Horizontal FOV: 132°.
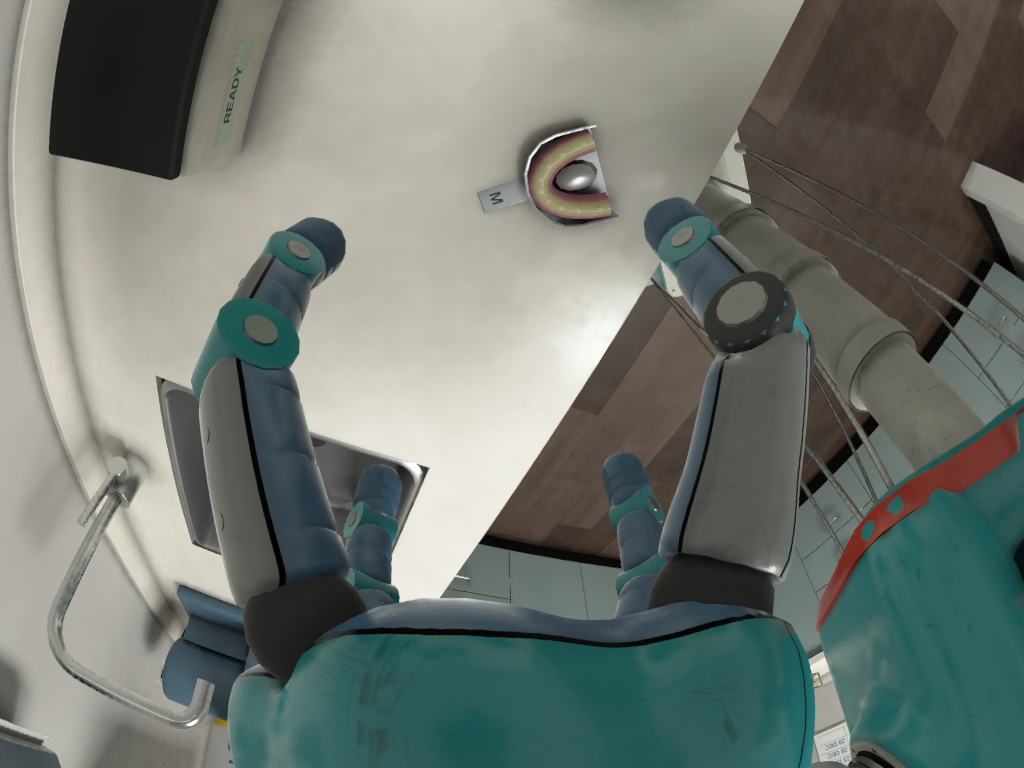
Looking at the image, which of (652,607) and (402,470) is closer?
(652,607)

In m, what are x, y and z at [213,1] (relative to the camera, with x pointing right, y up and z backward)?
(-0.166, 0.212, -0.140)

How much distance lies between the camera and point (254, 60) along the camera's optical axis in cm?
21.3

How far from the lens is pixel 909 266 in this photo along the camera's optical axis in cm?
127.0

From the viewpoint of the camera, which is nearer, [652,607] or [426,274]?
[652,607]

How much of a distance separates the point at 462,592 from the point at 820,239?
196.0 cm

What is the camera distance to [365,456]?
2.398 ft

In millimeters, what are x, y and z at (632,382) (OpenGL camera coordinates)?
(439, 5, -1581)

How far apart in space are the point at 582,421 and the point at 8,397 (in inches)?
65.11

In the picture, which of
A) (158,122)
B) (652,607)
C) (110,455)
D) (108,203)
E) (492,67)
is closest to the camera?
(652,607)

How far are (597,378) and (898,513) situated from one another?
53.50 inches

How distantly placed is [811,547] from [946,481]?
2164 millimetres

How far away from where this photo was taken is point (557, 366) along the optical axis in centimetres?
41.4

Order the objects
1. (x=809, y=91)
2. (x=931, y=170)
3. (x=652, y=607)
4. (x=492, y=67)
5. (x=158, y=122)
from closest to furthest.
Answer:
(x=652, y=607), (x=158, y=122), (x=492, y=67), (x=809, y=91), (x=931, y=170)

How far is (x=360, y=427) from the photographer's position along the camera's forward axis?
453mm

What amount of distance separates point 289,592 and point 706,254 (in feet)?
0.27

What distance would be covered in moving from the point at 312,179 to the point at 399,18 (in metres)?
0.14

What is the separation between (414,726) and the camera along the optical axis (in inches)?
0.95

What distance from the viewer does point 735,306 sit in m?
0.06

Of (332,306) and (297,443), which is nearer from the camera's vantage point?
(297,443)

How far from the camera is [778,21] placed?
0.22 m

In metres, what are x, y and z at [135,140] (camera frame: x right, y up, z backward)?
(-0.235, 0.152, -0.177)

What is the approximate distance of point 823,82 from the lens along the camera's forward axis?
90.9 centimetres
